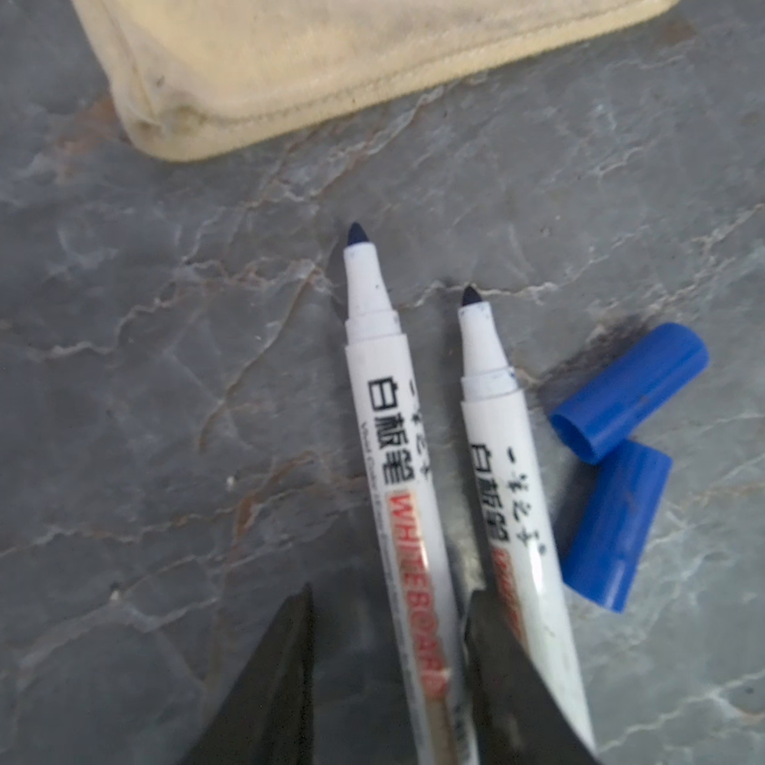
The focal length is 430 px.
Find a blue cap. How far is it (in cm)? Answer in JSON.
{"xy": [597, 418], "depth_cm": 9.3}
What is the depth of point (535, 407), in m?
0.10
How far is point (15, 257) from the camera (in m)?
0.09
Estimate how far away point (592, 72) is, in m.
0.10
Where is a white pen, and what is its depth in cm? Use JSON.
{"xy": [393, 450], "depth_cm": 8.9}
